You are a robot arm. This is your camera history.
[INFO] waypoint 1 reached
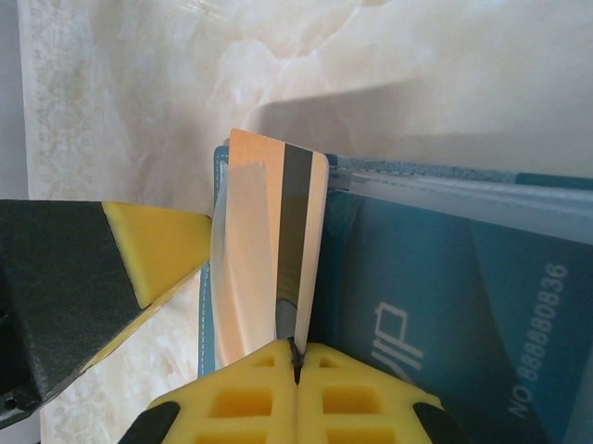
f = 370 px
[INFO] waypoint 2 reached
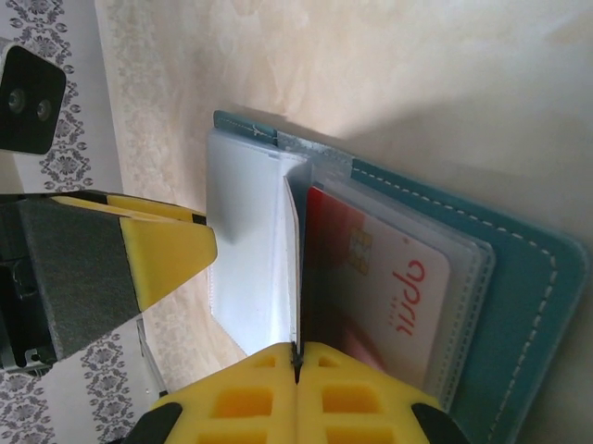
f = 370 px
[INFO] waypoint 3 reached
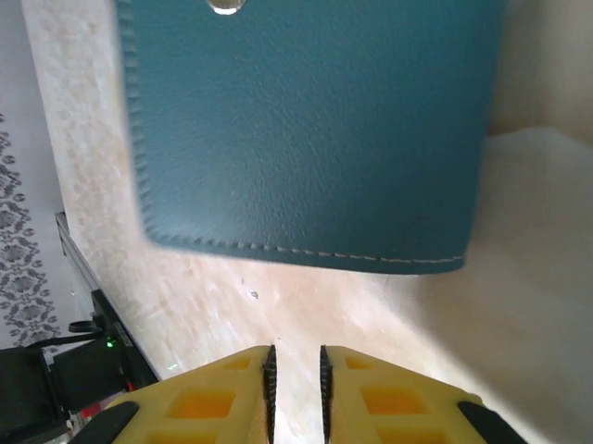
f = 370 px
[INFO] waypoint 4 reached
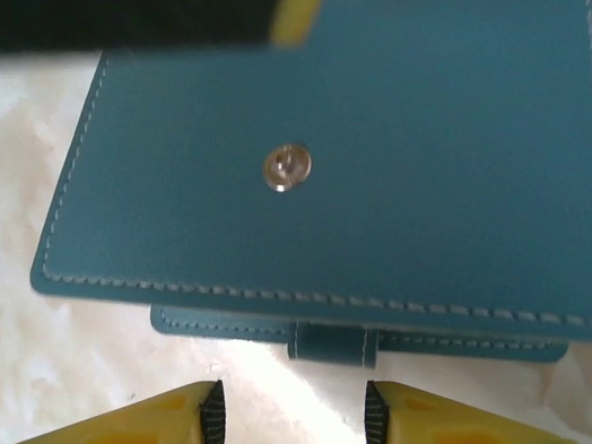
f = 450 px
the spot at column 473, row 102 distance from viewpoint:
7.6 centimetres
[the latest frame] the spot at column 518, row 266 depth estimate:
6.6 centimetres
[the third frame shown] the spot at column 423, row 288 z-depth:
9.5 centimetres
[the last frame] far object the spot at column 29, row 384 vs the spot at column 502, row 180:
The spot at column 29, row 384
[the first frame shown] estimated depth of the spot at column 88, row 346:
10.4 centimetres
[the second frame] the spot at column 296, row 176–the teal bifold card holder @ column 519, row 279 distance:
7.1 centimetres
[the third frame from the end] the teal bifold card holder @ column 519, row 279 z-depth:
6.9 centimetres
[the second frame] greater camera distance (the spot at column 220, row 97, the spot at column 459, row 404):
The spot at column 220, row 97
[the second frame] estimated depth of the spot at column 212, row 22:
17.5 centimetres
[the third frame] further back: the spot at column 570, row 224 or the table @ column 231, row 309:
The table @ column 231, row 309
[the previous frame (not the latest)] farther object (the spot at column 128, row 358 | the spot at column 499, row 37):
The spot at column 128, row 358
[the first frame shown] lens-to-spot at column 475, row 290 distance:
6.0 centimetres
